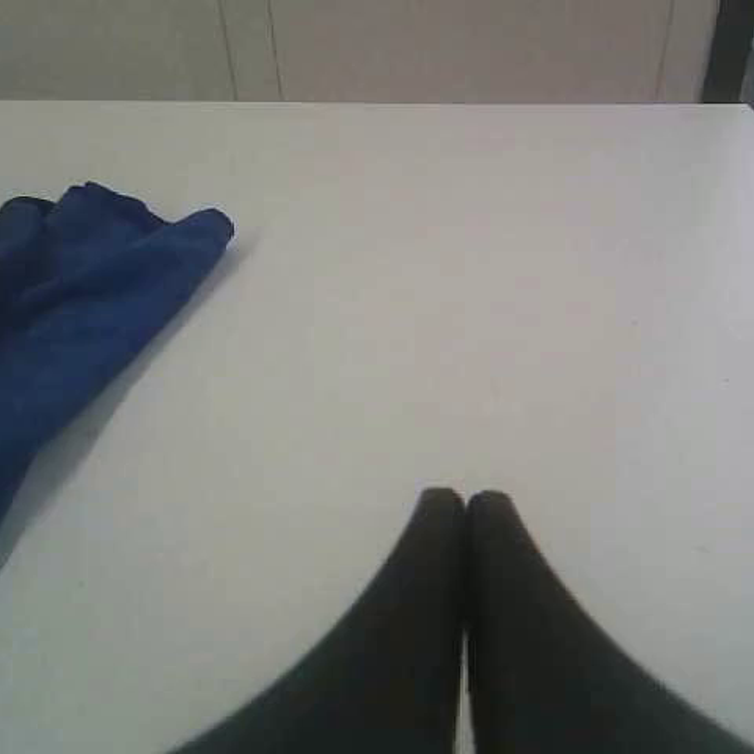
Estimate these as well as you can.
The gap from the gripper tips to the blue towel seen at [73, 281] is around 36.1 cm.
